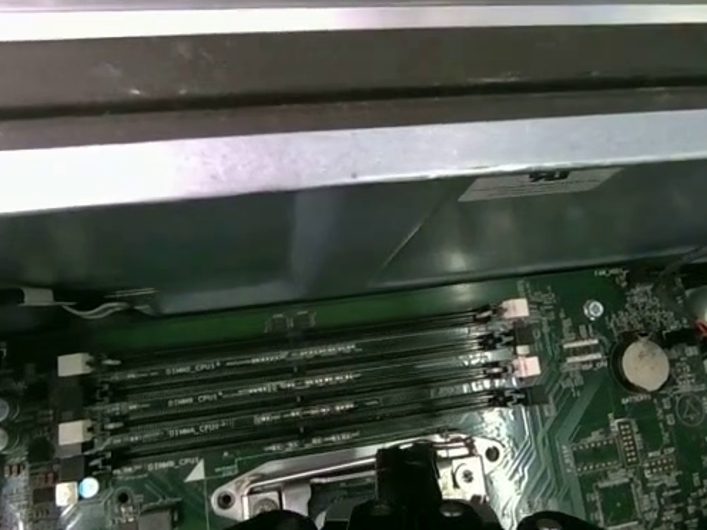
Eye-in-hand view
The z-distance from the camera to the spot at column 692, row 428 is 21.8cm.
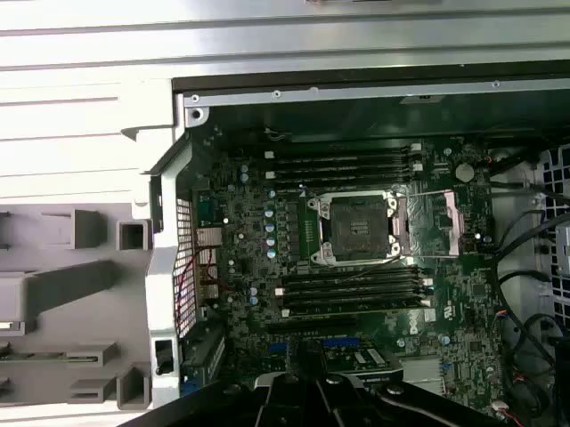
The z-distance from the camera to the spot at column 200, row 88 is 21.3cm.
